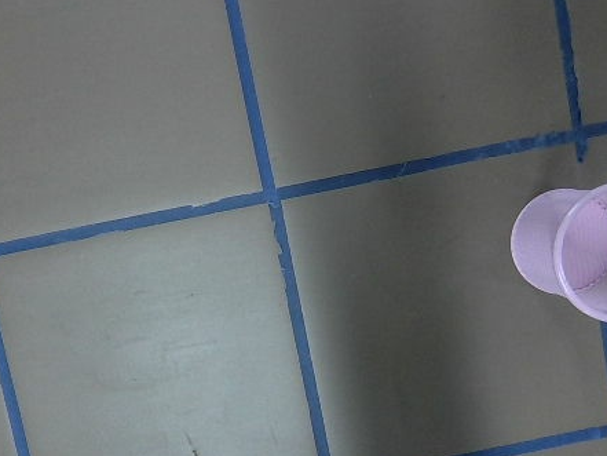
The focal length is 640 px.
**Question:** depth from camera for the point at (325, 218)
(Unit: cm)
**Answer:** That's 50.3 centimeters.

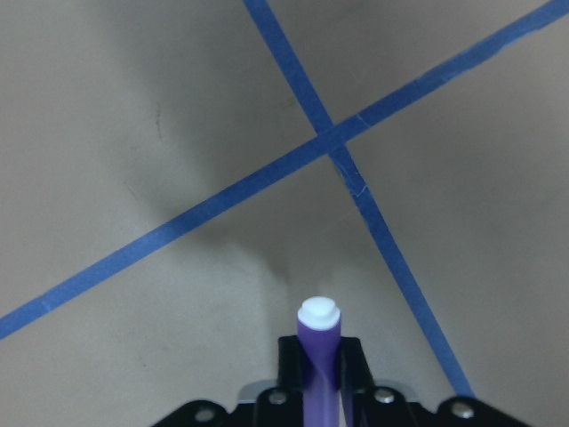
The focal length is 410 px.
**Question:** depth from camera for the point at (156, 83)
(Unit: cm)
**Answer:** That's 19.9 centimeters.

